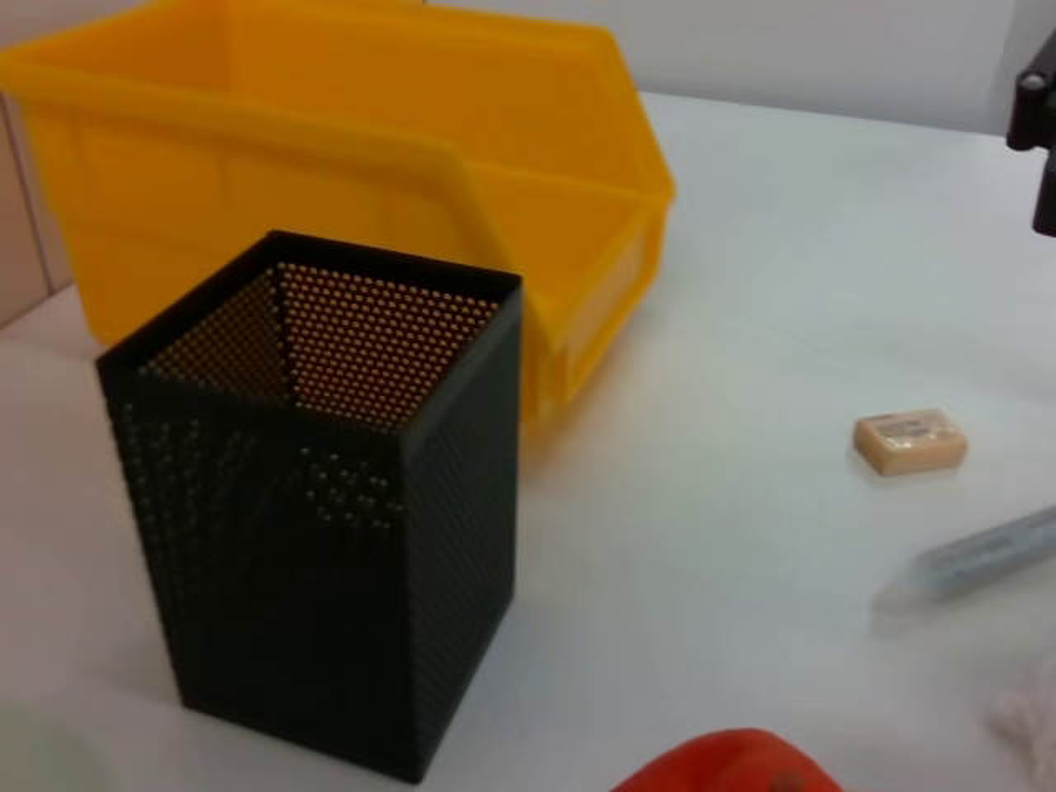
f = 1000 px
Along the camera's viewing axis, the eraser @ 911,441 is 358mm out.
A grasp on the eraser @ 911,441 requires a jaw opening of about 23mm.
